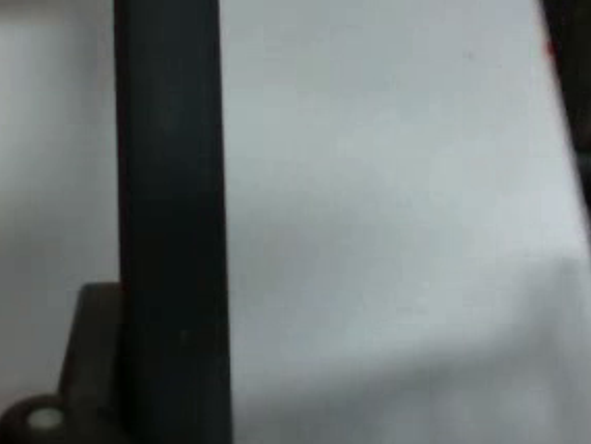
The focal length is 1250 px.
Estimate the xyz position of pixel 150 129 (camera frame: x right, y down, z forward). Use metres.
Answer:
(-0.019, -0.012, 0.159)

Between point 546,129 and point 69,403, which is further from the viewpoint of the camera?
point 546,129

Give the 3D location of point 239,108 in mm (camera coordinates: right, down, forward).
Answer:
(-10, -21, 230)

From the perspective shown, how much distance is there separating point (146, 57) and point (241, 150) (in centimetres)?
7.0

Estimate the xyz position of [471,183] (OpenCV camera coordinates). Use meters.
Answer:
(0.032, -0.007, 0.230)

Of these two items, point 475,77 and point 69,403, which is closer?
point 69,403

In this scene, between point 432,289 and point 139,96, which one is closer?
point 139,96

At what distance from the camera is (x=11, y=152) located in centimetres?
22.8

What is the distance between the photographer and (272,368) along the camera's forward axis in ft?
0.75

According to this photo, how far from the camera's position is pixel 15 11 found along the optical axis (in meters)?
0.23

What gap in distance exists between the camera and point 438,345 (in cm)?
22.9

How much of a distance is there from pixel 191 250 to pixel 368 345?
0.252 ft

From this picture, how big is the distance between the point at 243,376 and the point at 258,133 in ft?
0.14

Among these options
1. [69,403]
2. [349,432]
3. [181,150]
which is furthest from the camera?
[349,432]

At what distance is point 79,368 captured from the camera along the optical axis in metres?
0.15

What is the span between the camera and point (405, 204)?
0.23m

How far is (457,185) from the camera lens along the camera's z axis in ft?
0.75

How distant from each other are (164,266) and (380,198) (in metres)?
0.08

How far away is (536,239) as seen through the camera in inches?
9.05

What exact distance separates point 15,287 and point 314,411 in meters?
0.06

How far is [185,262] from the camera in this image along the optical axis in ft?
0.52

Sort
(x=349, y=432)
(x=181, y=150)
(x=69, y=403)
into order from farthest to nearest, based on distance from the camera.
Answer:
(x=349, y=432) → (x=181, y=150) → (x=69, y=403)
